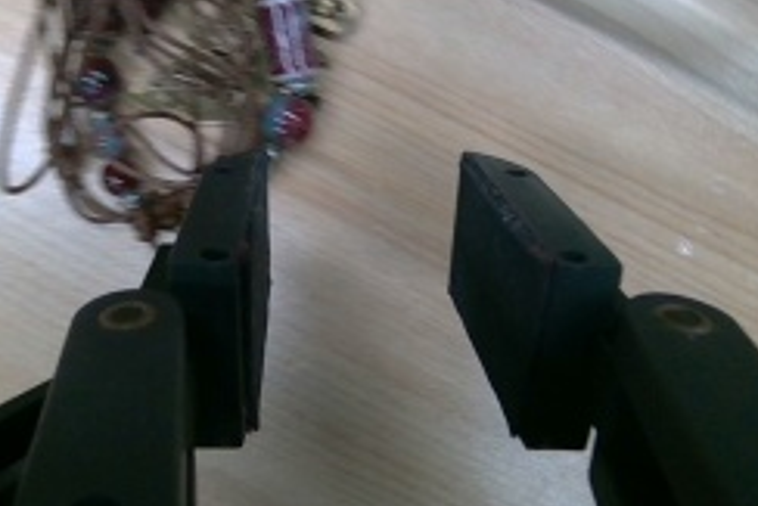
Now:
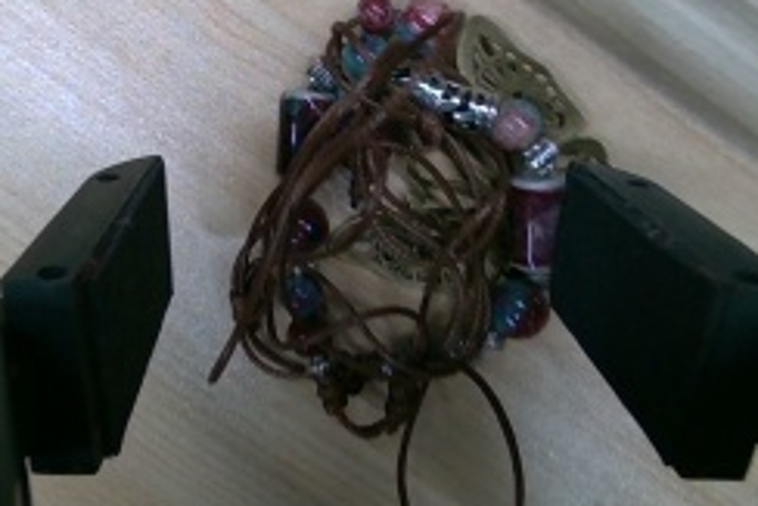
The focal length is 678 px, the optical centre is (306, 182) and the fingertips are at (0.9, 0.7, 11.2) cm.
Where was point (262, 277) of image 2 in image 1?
[71, 134]
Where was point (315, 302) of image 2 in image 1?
[121, 147]
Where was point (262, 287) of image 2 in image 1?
[75, 144]
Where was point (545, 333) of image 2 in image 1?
[317, 145]
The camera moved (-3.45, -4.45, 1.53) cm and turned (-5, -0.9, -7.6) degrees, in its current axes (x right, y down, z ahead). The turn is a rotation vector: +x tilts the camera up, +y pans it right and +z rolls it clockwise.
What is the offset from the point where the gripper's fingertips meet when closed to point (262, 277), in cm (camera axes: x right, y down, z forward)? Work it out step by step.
Match in image 1: (71, 134)
Lens distortion: small
Without the rotation = (71, 134) rotated by (5, 0.9, 7.6) degrees = (92, 44)
Parallax in y = 44 − 277 = -233 px
Pixels from centre = 44 − 182 = -138 px
Depth = (focal length × move down − pixels from centre × move ahead) / parallax = (678 × (-4.45) − (-138) × 1.53) / (-233) = (-3017.1 − (-211.14)) / (-233) = -2805.96 / (-233) = 12.0 cm
Right of the camera = (x − centre x) × depth / focal length = (262 − 306) × 12.0 / 678 = -0.8 cm
Down from the camera = (y − centre y) × depth / focal length = (277 − 182) × 12.0 / 678 = 1.7 cm
From the fingertips = (right, down, depth) − fingertips = (-0.8, 1.7, 12.0) − (0.9, 0.7, 11.2) = (-1.7, 1.0, 0.8) cm
Between the fingers? maybe
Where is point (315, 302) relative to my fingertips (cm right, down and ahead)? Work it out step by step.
Match in image 1: (121, 147)
Lens distortion: small
Without the rotation = (121, 147) rotated by (5, 0.9, 7.6) degrees = (141, 64)
Parallax in y = 64 − 302 = -238 px
Pixels from centre = 64 − 182 = -118 px
Depth = (focal length × move down − pixels from centre × move ahead) / parallax = (678 × (-4.45) − (-118) × 1.53) / (-238) = (-3017.1 − (-180.54)) / (-238) = -2836.56 / (-238) = 11.9 cm
Right of the camera = (x − centre x) × depth / focal length = (315 − 306) × 11.9 / 678 = 0.2 cm
Down from the camera = (y − centre y) × depth / focal length = (302 − 182) × 11.9 / 678 = 2.1 cm
From the fingertips = (right, down, depth) − fingertips = (0.2, 2.1, 11.9) − (0.9, 0.7, 11.2) = (-0.7, 1.4, 0.7) cm
Between the fingers? maybe
